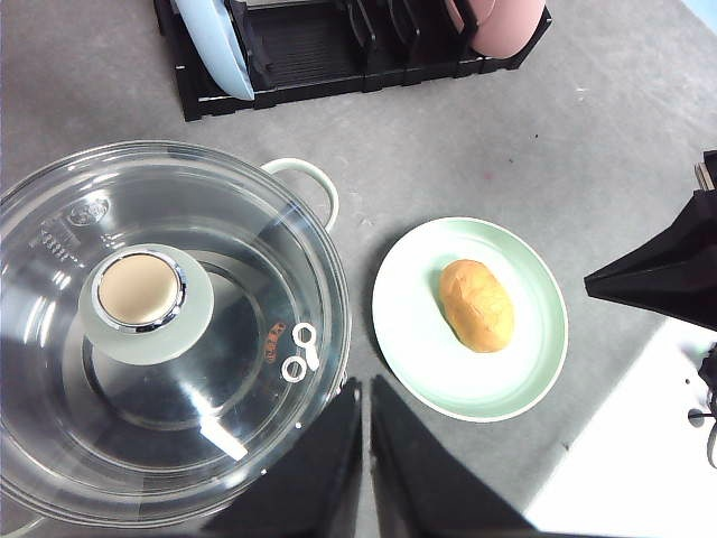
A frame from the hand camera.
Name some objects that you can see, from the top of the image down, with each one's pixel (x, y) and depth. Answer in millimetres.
light blue plate: [208, 25], 389 mm
black dish rack: [291, 52], 563 mm
bread roll: [477, 307], 469 mm
pot with glass lid: [175, 316], 270 mm
light green plate: [413, 336], 503 mm

